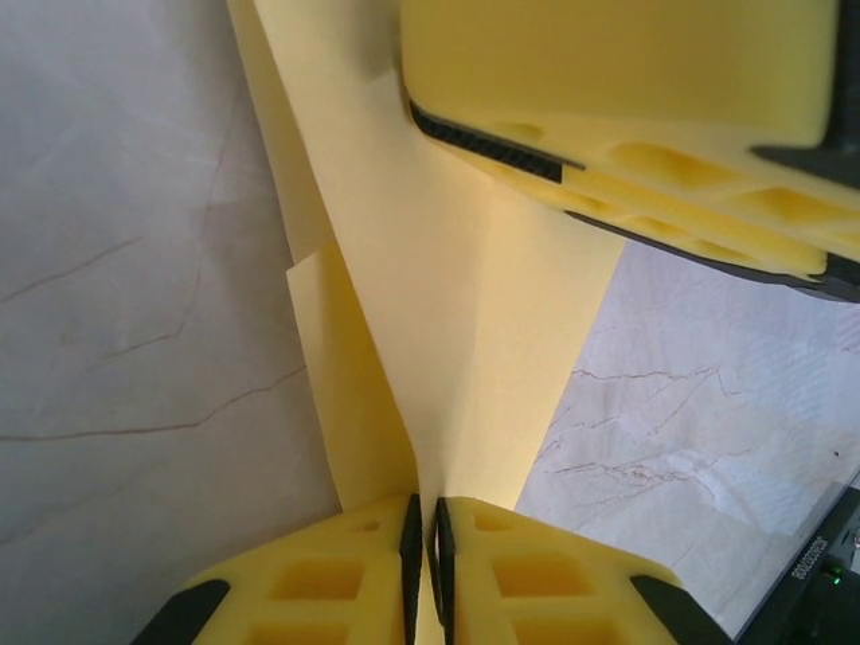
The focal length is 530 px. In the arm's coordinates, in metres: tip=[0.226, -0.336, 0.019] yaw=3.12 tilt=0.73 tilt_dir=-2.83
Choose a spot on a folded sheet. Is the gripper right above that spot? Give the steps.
Folded sheet: pixel (457, 337)
Spot straight below the gripper: (426, 523)
Gap right in the picture ≈ 0.009 m
Gap up in the picture ≈ 0.032 m
Picture right, in the arm's axes = (cos(yaw), sin(yaw)) = (cos(3.12), sin(3.12)) = (-1.000, 0.022)
Picture up, in the arm's axes = (-sin(yaw), cos(yaw)) = (-0.022, -1.000)
Move = gap right × picture right + gap up × picture up = 0.009 × (-1.000, 0.022) + 0.032 × (-0.022, -1.000) = (-0.010, -0.032) m
Goal = tip + move = (0.226, -0.336) + (-0.010, -0.032) = (0.216, -0.368) m
Distance to move = √((-0.010)² + (-0.032)²) = 0.034 m
Lined up (within 0.02 m)? 0.034 ≥ 0.02, so no
